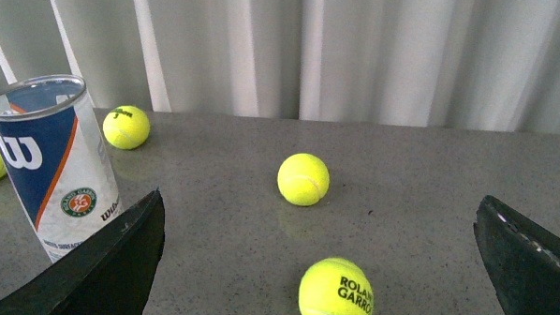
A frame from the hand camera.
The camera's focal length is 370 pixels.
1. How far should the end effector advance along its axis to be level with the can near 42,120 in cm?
15.8 cm.
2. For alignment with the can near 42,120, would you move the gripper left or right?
Left.
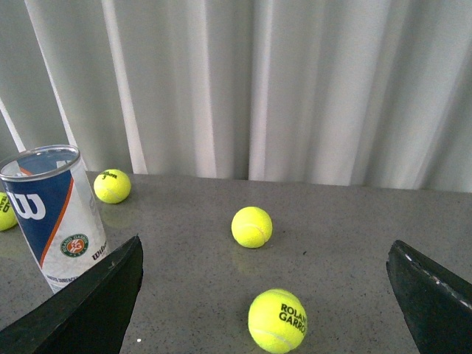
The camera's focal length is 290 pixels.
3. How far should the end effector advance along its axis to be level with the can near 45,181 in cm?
15.6 cm.
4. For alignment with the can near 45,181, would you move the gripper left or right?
Left.
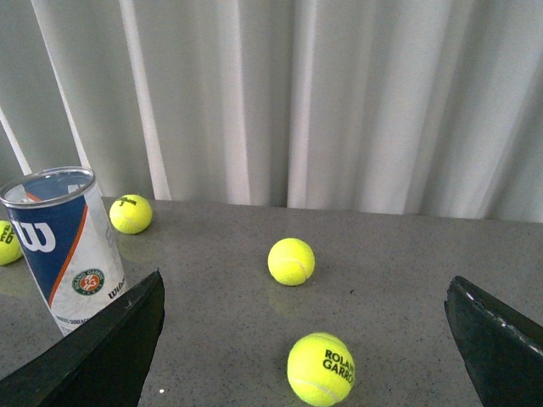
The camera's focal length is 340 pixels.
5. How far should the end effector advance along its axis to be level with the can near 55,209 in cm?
15.8 cm.
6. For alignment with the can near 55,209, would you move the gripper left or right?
Left.
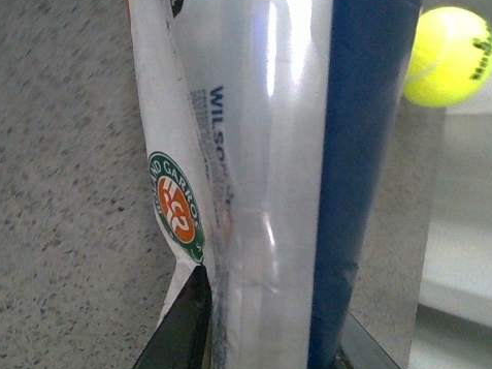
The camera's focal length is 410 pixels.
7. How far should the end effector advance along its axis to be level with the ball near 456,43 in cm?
20.2 cm.
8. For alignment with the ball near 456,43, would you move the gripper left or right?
Right.
